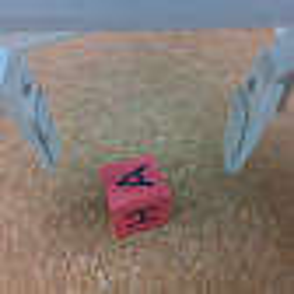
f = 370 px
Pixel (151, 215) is 17 mm above the table.
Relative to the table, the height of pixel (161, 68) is 0 mm.
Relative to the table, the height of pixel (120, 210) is 30 mm.
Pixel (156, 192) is 35 mm above the table.
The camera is 213 mm above the table.
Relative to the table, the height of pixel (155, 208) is 24 mm.
